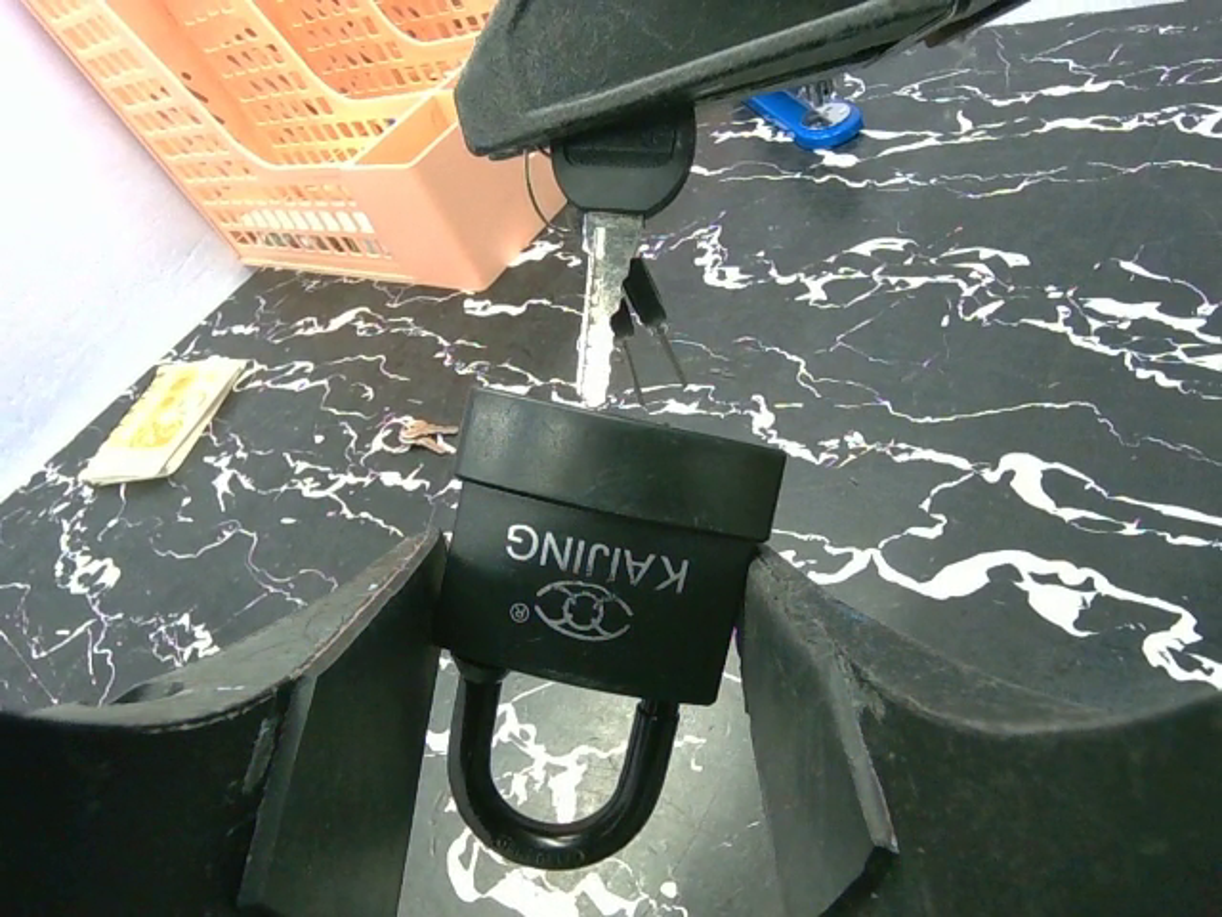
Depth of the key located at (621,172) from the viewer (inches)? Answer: 5.3 inches.
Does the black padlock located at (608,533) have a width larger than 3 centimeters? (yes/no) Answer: Yes.
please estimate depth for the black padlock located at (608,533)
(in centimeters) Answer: 12.5 centimeters.
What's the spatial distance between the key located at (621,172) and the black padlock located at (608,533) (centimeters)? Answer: 6.5 centimeters.
